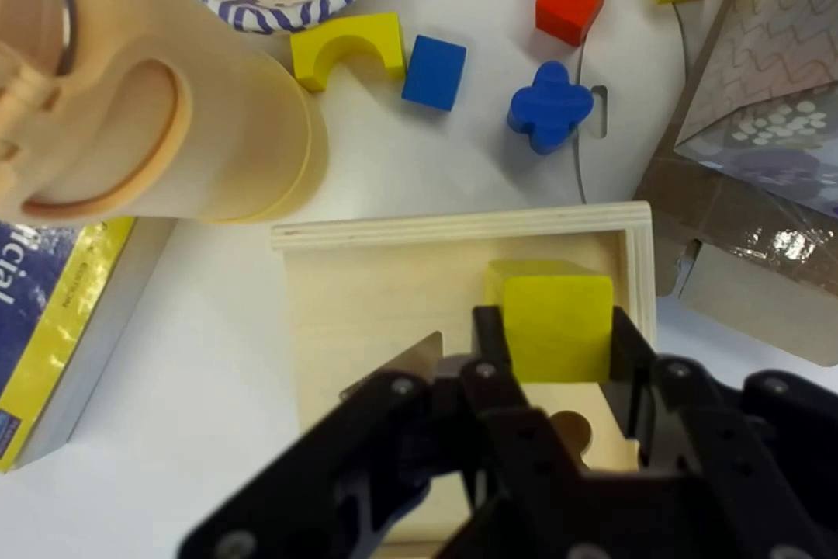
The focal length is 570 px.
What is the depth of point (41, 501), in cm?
36.2
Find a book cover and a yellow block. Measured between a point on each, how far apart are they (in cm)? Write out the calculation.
Book cover: pixel (8, 327), depth ≈ 30.6 cm
Yellow block: pixel (558, 329), depth ≈ 15.3 cm
Gap in the image plane ≈ 26.5 cm
Depth gap = 30.6 − 15.3 = 15.3 cm
Straight-line distance = √(gap in the image plane² + depth gap²) = √(26.5² + 15.3²) = 30.6 cm
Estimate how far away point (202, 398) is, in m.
0.35
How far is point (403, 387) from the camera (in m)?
0.12
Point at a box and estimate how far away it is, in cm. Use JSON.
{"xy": [361, 295], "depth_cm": 21.2}
